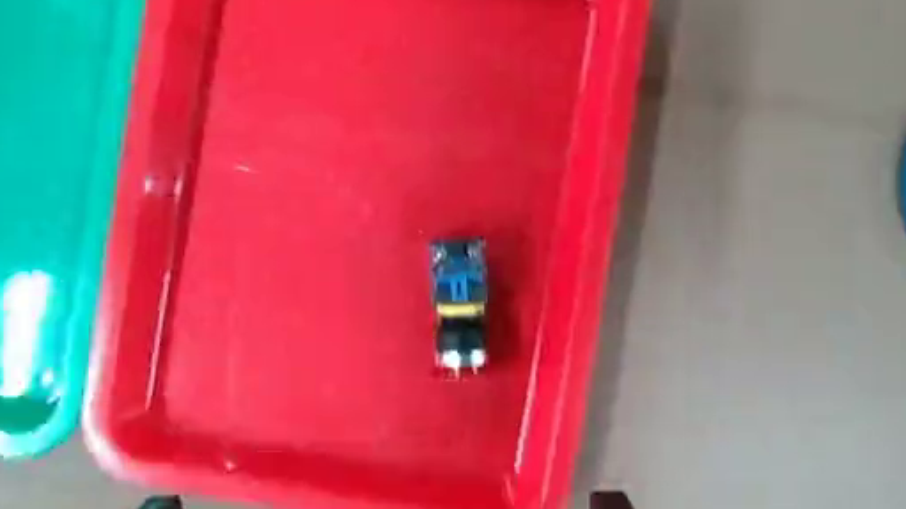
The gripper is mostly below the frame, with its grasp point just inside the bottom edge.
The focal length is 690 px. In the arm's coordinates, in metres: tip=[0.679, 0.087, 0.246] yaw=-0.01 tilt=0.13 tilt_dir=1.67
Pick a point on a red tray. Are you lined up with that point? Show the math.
Red tray: pixel (380, 75)
Spot straight below the gripper: (424, 358)
Error right in the image ≈ -0.024 m
Error up in the image ≈ 0.161 m
Image right, in the arm's axes = (cos(yaw), sin(yaw)) = (cos(-0.01), sin(-0.01)) = (1.000, -0.010)
Image up, in the arm's axes = (-sin(yaw), cos(yaw)) = (0.010, 1.000)
Move = error right × image right + error up × image up = -0.024 × (1.000, -0.010) + 0.161 × (0.010, 1.000) = (-0.022, 0.161) m
Goal = tip + move = (0.679, 0.087) + (-0.022, 0.161) = (0.657, 0.248) m
Length of the move = √((-0.022)² + 0.161²) = 0.162 m
Lined up (within 0.02 m)? 0.162 ≥ 0.02, so no
